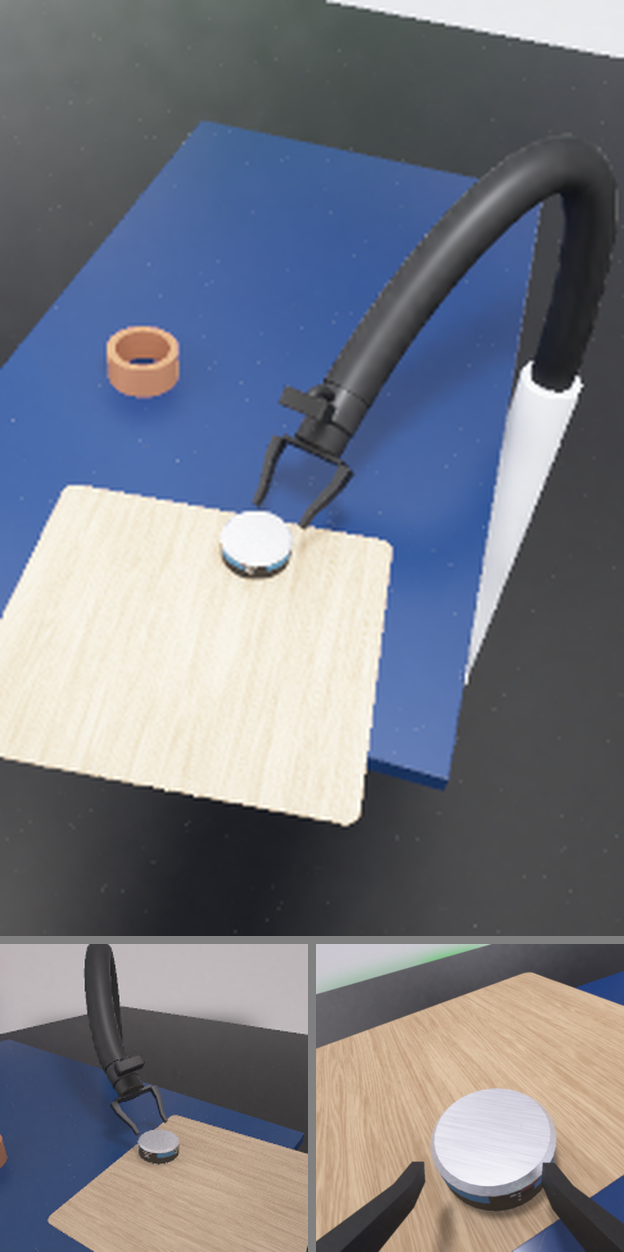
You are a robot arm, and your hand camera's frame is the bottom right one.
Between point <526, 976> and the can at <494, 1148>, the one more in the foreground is the can at <494, 1148>.
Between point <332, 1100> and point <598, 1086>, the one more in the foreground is point <598, 1086>.
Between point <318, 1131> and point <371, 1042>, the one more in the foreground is point <318, 1131>.
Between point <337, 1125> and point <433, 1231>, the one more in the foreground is point <433, 1231>.
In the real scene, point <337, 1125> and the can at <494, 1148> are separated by 6.9 in, point to point.
